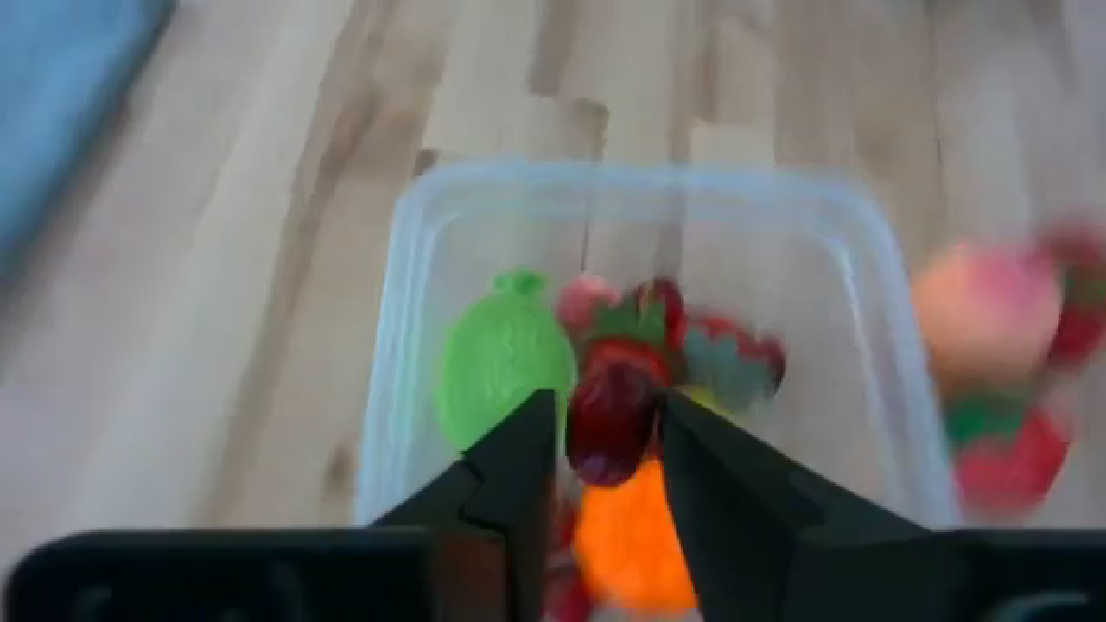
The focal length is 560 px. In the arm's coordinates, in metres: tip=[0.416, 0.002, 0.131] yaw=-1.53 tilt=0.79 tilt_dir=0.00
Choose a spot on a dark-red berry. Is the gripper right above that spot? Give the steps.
Dark-red berry: at (609, 415)
Where the gripper would land: (609, 416)
Gap right in the picture ~ -0.001 m
Gap up in the picture ~ -0.002 m
Picture right, in the arm's axes = (cos(yaw), sin(yaw)) = (cos(-1.53), sin(-1.53)) = (0.041, -0.999)
Picture up, in the arm's axes = (-sin(yaw), cos(yaw)) = (0.999, 0.041)
Move = gap right * picture right + gap up * picture up = -0.001 * (0.041, -0.999) + (-0.002) * (0.999, 0.041) = (-0.002, 0.001) m
New position = tip + move = (0.416, 0.002) + (-0.002, 0.001) = (0.414, 0.003) m
Distance to move = sqrt((-0.002)**2 + 0.001**2) = 0.002 m
Lined up (within 0.02 m)? 0.002 < 0.02, so yes
